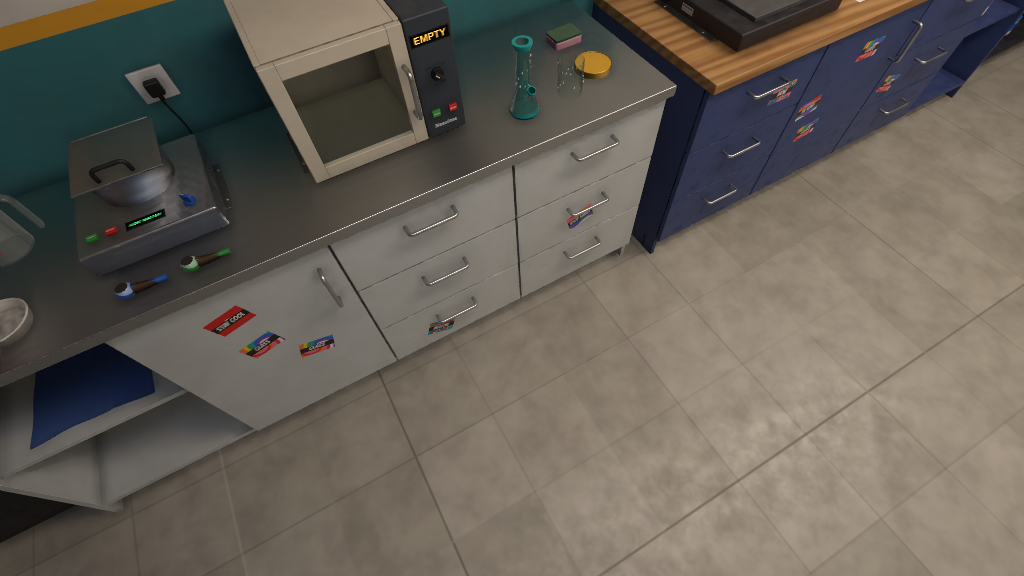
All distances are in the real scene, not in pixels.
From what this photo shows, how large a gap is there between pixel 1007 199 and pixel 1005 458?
1.277 metres

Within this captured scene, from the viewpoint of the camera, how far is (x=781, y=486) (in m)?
1.594

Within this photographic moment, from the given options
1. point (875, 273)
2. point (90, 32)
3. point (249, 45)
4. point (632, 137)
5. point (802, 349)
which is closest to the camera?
point (249, 45)

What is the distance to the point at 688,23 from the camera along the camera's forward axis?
1532 mm

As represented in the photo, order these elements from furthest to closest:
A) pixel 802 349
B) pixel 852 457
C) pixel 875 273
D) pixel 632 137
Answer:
pixel 875 273, pixel 802 349, pixel 852 457, pixel 632 137

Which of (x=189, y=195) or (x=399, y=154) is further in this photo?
(x=399, y=154)

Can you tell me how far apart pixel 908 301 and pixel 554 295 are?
55.64 inches

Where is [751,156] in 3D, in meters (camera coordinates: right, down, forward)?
(0.920, -0.505, 1.855)

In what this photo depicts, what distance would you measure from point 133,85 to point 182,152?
0.197m

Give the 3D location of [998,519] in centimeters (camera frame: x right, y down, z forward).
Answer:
(152.6, 72.6, 151.5)

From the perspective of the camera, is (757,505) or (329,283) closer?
(329,283)

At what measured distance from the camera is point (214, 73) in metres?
1.278

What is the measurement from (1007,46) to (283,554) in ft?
13.728

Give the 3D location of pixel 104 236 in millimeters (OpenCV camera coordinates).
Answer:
(-909, -115, 1078)

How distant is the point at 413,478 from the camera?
5.450 ft

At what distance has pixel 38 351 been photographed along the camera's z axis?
3.310ft

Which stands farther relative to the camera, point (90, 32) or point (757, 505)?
point (757, 505)

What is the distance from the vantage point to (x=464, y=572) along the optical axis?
4.938ft

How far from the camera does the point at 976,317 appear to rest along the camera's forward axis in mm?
1885

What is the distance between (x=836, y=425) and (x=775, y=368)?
262mm

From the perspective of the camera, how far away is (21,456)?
4.266 feet

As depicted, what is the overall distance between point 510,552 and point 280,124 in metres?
1.461

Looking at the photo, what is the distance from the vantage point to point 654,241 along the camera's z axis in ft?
6.689
